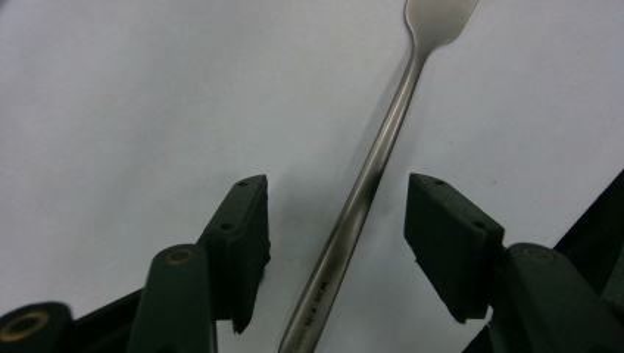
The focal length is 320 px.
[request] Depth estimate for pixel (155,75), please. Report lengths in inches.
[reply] 4.6 inches
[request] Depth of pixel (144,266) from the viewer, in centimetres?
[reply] 12.2 centimetres
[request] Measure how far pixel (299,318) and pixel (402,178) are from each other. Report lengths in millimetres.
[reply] 67 millimetres
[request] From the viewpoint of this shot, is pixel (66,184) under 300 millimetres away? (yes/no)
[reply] yes
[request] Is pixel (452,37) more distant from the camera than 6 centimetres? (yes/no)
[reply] yes
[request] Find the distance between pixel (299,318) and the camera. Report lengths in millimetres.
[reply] 123 millimetres
